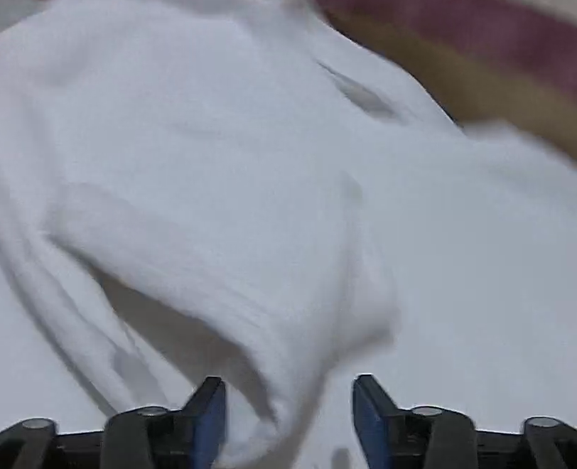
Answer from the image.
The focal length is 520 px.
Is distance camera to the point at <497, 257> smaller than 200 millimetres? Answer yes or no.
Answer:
No
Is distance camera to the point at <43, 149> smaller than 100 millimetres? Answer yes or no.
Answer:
No
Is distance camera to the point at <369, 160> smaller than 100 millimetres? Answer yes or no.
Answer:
No
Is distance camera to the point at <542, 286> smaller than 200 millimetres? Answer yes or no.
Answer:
No
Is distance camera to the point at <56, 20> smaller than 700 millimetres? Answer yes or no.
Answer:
Yes
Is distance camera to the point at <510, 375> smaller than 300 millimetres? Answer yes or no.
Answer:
Yes
